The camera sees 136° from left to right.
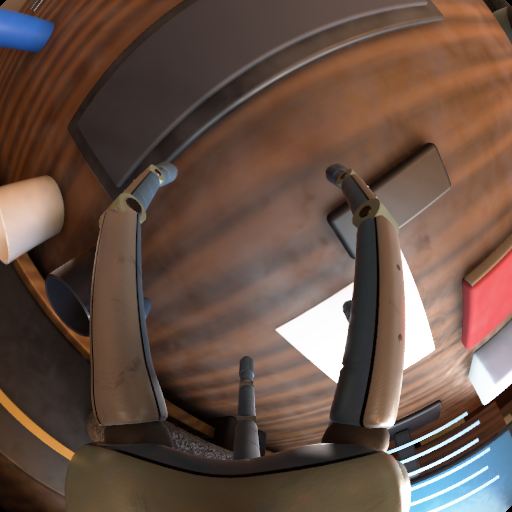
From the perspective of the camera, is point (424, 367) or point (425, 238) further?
point (424, 367)

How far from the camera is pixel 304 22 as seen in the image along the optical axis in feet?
0.306

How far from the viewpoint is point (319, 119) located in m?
0.144

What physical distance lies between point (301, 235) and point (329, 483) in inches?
7.11

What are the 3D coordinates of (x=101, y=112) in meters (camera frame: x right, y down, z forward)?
(-0.145, -0.135, 0.134)

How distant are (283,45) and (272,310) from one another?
247 millimetres

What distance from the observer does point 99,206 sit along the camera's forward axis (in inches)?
7.56

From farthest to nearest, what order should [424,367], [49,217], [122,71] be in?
[424,367] > [49,217] > [122,71]

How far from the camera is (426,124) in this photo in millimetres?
128

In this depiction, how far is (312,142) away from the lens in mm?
153

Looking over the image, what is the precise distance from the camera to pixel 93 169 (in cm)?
16.4

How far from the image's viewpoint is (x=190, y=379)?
0.998ft

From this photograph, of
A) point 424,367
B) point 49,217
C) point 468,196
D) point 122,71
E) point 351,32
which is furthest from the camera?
point 424,367

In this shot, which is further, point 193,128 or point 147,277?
point 147,277

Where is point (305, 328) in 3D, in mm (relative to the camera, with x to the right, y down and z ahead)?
(55, 81, 228)

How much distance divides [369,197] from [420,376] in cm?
40.4

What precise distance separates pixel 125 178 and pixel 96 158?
0.162ft

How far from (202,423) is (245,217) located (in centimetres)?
39.2

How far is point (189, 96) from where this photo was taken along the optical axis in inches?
5.09

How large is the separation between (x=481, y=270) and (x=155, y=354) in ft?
1.550

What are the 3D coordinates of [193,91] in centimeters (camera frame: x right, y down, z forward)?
(-4.8, -12.7, 12.7)

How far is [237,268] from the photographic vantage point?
8.14 inches

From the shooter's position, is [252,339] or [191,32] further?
[252,339]
